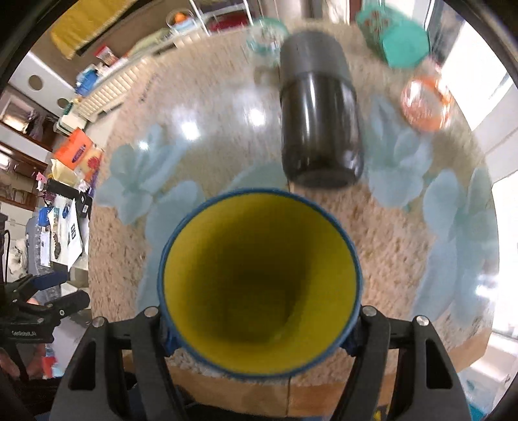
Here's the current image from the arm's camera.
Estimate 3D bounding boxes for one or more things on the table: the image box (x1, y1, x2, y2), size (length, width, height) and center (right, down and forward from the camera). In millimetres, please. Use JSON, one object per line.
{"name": "black bottle", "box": [280, 31, 364, 188], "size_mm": [165, 63, 73], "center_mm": [55, -100, 163]}

